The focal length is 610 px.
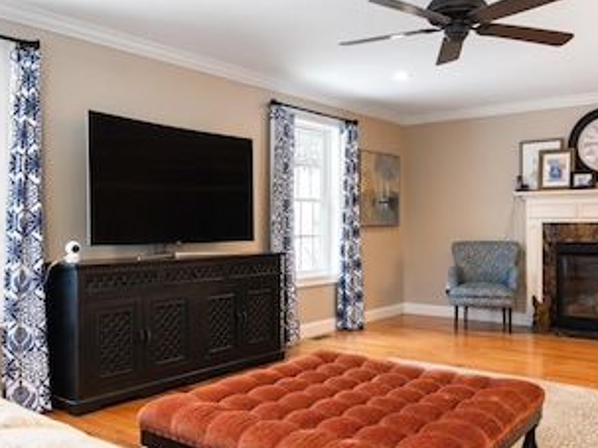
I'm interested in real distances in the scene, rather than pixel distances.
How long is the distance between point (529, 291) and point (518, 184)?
117 cm

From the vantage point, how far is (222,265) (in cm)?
459

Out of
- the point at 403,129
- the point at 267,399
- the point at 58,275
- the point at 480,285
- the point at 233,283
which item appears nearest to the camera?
the point at 267,399

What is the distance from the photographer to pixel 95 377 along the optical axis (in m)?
3.80

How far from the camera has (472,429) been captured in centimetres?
206

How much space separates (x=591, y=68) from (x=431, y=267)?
9.95ft

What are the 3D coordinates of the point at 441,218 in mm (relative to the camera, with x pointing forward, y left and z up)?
(7237, -1733, 65)

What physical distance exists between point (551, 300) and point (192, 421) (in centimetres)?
504

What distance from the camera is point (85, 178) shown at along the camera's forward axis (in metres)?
4.25

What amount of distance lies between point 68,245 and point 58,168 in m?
0.55

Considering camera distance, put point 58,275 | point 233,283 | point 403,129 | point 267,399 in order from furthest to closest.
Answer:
point 403,129, point 233,283, point 58,275, point 267,399

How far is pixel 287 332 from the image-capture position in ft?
18.0

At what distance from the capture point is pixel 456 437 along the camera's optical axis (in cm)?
199

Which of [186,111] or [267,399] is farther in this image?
[186,111]

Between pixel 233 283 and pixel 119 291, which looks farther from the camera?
pixel 233 283

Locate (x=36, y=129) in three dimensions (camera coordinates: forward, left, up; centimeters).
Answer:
(384, 159, 57)

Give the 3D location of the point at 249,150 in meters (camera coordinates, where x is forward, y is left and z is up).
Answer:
(5.21, 0.41, 0.61)

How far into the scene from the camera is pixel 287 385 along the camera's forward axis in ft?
8.46

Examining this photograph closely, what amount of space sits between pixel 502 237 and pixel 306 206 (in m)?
2.28

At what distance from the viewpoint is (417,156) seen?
7458mm

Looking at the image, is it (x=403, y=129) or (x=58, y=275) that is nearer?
(x=58, y=275)

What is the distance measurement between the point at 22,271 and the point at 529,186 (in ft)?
16.4

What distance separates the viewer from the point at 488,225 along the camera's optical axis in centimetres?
684
